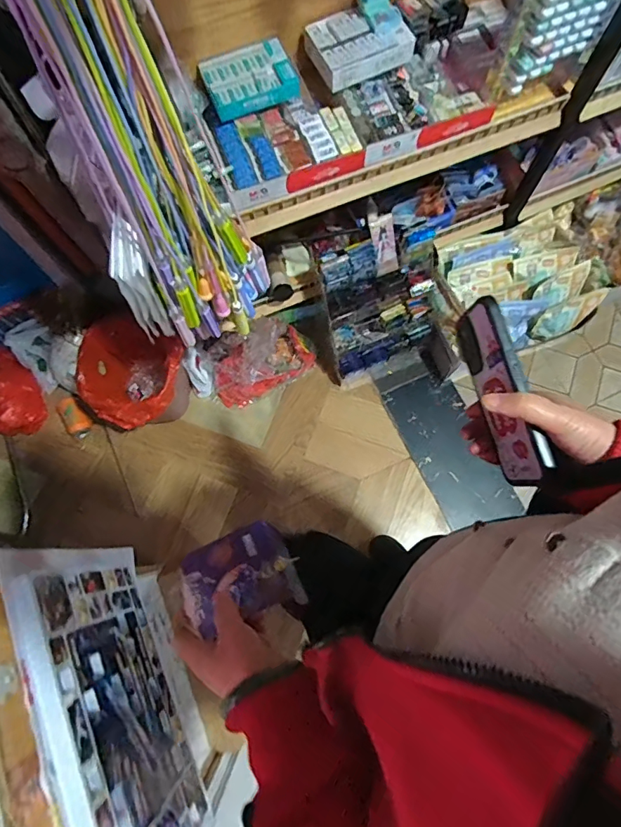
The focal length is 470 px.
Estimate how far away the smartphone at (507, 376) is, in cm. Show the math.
Edge pixels: (470, 306), (537, 486)
Physical size across the view ~ 16.9 cm
Size in the image = sqrt((537 - 470)**2 + (486 - 306)**2) = 192 px
Depth = focal length * physical size / size in the image = 470 * 16.9 / 192 = 41.4 cm
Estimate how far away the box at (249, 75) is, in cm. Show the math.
Edge pixels: (207, 94), (293, 65)
Physical size across the view ~ 17.4 cm
Size in the image = sqrt((293 - 207)**2 + (94 - 65)**2) = 91 px
Depth = focal length * physical size / size in the image = 470 * 17.4 / 91 = 89.9 cm
